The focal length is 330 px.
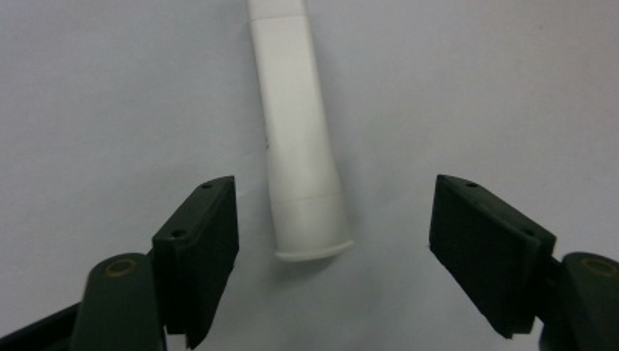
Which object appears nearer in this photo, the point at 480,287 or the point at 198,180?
the point at 480,287

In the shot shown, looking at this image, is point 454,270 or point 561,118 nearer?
point 454,270

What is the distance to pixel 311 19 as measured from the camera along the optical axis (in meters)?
0.129

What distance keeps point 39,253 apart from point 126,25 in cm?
8.7

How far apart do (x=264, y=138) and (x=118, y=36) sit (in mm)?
65

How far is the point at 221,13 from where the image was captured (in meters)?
0.125

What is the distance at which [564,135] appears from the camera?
0.458 feet

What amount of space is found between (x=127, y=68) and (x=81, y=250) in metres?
0.067

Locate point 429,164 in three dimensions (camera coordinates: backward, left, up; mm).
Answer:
(-132, -48, 4)

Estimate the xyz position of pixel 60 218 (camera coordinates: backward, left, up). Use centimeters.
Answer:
(-11.5, 8.7, -1.5)

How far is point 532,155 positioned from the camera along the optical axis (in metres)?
0.138

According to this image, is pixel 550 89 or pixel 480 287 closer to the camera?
pixel 480 287

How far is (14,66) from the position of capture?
4.53 inches

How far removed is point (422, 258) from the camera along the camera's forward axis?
0.130m

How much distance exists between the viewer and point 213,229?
2.98 inches

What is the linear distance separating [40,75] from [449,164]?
155 mm

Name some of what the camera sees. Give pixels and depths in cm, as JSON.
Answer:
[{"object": "marker", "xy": [302, 129], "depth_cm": 10.6}]

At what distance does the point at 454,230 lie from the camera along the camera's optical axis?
86mm
